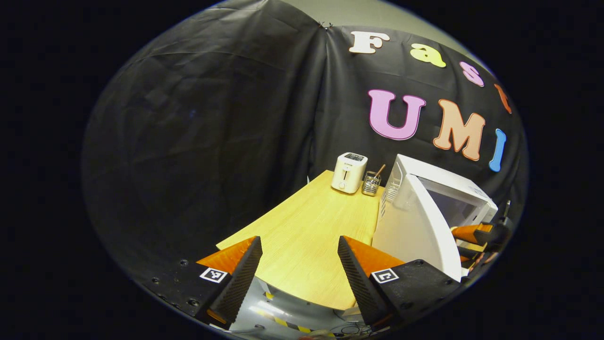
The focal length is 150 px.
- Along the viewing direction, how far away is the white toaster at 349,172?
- It's roughly 23.2 in from the lens.
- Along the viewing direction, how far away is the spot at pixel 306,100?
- It's roughly 28.4 in from the lens.
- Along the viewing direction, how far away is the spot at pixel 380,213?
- It's roughly 17.7 in from the lens.
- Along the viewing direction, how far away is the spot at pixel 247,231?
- It's roughly 13.3 in from the lens.
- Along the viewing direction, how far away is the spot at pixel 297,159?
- It's roughly 33.1 in from the lens.
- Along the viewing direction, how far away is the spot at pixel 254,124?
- It's roughly 20.6 in from the lens.
